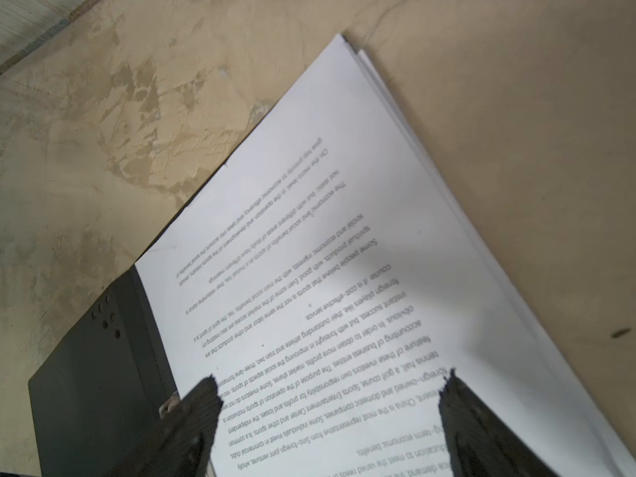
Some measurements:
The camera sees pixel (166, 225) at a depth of 23 cm.
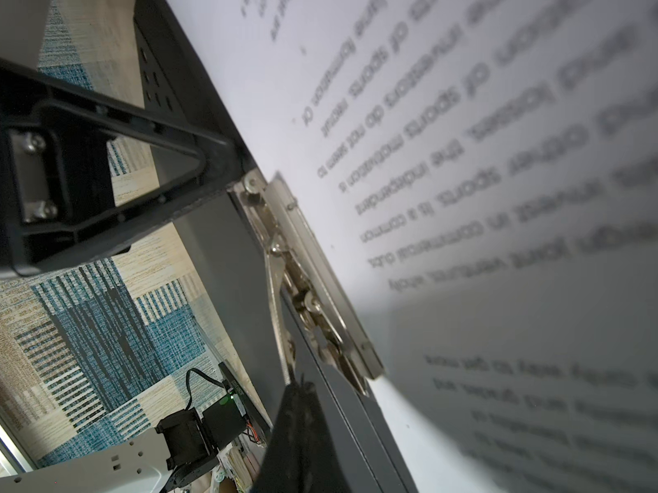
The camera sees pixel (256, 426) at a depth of 42 cm.
